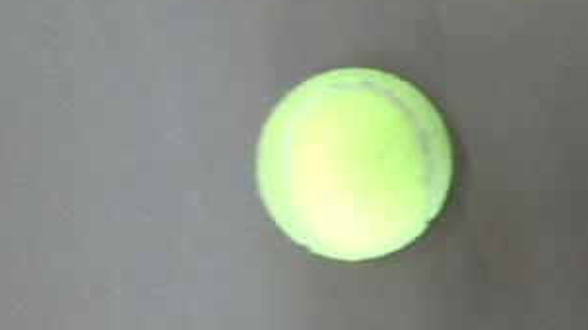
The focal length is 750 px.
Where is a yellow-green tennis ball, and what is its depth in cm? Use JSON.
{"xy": [354, 152], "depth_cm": 23.4}
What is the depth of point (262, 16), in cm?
27.6
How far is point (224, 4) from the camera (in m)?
0.277
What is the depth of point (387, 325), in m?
0.286
